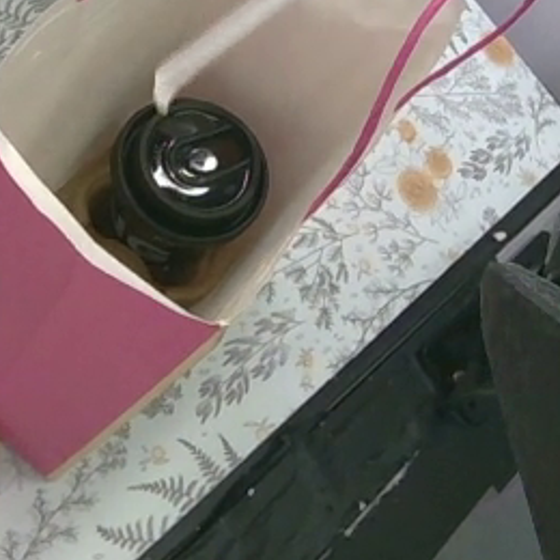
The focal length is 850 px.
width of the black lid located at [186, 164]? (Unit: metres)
roughly 0.087 metres

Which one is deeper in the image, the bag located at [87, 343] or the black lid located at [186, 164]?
the black lid

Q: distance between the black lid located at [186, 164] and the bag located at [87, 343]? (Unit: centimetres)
roughly 16.3 centimetres

